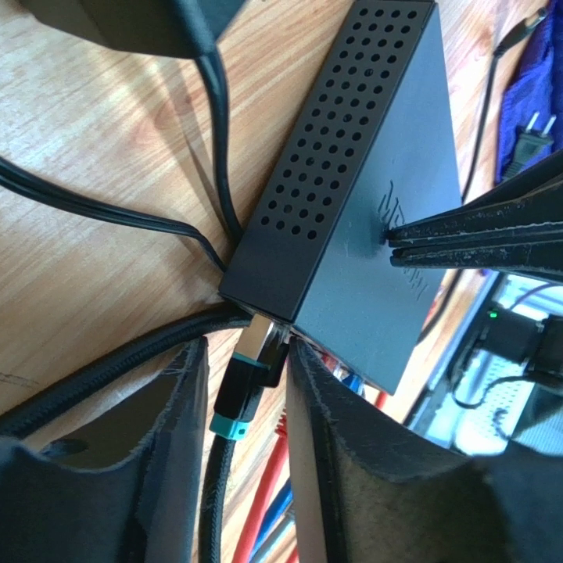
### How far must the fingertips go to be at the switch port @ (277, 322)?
20 mm

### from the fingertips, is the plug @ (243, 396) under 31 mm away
yes

